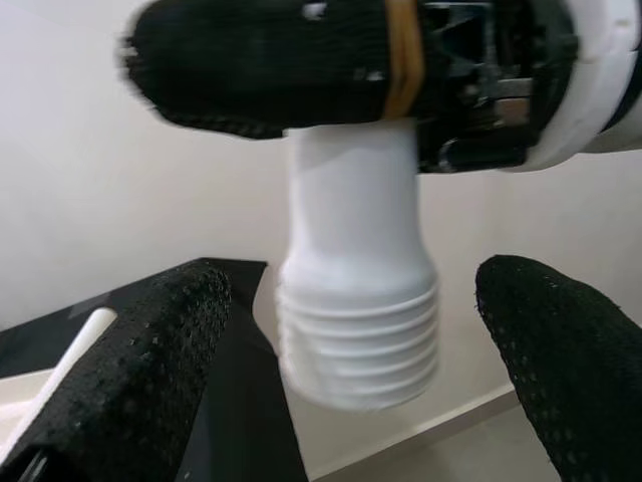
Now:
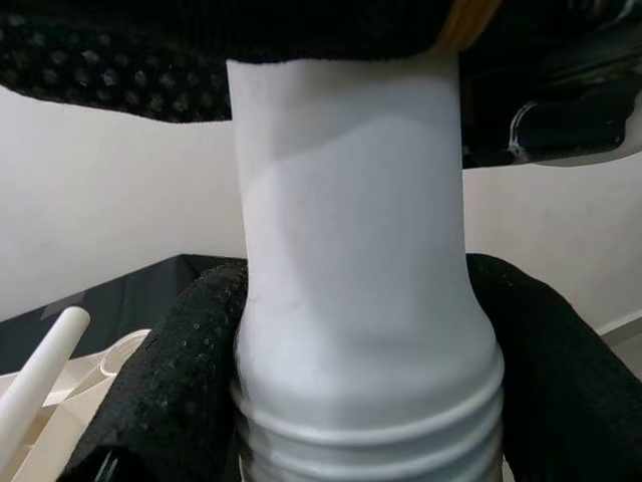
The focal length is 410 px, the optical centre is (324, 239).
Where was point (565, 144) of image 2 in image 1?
moved
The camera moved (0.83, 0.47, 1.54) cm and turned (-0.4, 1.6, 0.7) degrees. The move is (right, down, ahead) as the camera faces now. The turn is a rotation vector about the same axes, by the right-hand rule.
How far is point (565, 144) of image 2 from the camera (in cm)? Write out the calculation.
In image 1: it moved, so can't triangulate
Depth by eye ~ 6.7 cm
